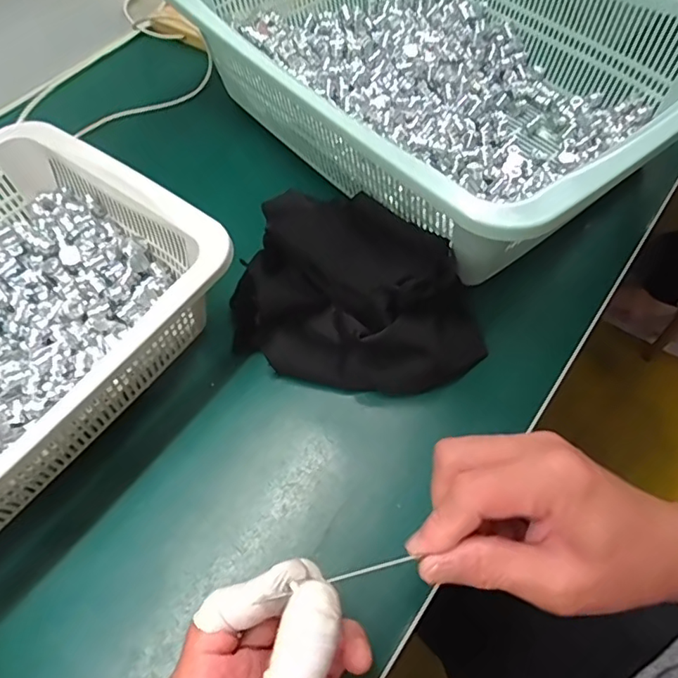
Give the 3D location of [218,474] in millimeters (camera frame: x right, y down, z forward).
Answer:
(-82, 92, 367)

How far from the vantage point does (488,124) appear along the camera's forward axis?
0.522 metres

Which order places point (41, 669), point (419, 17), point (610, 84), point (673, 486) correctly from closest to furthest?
point (41, 669) → point (610, 84) → point (419, 17) → point (673, 486)

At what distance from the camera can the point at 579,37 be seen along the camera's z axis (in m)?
0.523

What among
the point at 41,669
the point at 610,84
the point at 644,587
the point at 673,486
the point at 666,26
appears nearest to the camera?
the point at 644,587

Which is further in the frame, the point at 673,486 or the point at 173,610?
the point at 673,486

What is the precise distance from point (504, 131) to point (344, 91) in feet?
0.520

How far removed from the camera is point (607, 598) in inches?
9.55

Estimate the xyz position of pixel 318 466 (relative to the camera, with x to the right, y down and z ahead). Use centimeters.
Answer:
(-1.4, 8.5, 36.1)

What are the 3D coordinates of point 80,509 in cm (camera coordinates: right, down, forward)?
(-17.2, 11.3, 35.9)

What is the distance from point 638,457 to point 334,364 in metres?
1.272

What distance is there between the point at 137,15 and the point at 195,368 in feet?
1.610

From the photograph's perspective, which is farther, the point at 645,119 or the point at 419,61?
the point at 419,61

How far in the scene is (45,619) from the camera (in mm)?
330

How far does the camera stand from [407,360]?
36.8 cm

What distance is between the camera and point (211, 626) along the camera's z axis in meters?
0.251

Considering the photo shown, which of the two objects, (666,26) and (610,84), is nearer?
(666,26)

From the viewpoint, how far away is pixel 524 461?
0.829 feet

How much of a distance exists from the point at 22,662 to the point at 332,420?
23.3 centimetres

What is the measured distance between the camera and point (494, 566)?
25.8cm

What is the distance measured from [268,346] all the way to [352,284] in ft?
0.248

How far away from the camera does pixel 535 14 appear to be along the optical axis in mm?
548

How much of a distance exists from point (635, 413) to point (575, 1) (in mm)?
1133
